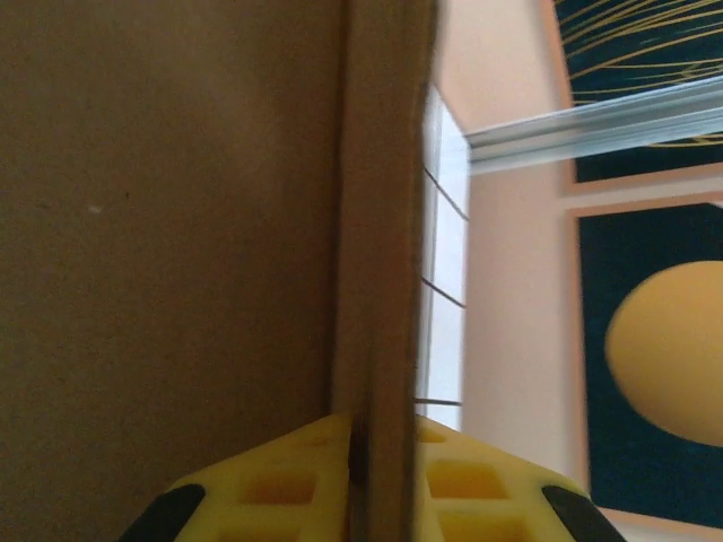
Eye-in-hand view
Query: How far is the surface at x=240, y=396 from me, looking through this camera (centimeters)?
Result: 13.6 cm.
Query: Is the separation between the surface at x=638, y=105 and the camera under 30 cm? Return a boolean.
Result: False
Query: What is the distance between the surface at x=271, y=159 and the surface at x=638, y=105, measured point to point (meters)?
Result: 0.495 m.
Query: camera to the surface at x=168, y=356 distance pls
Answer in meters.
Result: 0.122 m.
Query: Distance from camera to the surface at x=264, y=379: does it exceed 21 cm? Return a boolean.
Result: False
